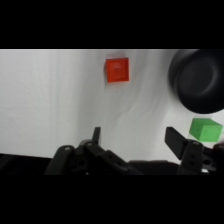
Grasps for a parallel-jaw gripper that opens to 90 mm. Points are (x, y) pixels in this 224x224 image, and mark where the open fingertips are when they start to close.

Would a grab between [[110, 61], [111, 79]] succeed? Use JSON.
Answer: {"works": false, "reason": "too_narrow"}

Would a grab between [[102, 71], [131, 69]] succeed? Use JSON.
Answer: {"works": true}

